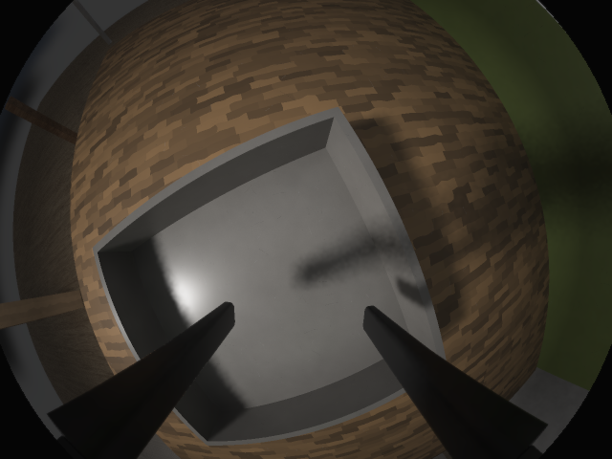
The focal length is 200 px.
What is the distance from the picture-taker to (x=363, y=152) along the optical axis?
0.12m

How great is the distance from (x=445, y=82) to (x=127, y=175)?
1.452ft

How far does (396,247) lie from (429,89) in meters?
0.23

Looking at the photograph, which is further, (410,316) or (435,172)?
(435,172)

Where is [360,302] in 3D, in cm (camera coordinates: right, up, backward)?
(4.8, -6.4, -16.6)

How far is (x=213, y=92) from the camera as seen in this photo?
17.9 centimetres

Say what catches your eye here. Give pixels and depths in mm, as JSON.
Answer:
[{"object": "bin", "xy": [284, 276], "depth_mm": 166}]

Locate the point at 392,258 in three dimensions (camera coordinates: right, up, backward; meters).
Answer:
(0.066, -0.022, -0.144)

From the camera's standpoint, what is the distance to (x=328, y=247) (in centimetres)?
16.9

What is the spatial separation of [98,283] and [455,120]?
51.6 cm

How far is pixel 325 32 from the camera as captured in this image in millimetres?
191

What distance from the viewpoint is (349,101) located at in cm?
18.2

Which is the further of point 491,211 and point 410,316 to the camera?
point 491,211

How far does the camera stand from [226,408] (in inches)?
6.03

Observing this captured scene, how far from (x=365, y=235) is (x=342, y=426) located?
0.759 feet

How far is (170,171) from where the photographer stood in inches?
6.75

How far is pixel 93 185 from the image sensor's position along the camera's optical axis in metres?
0.17
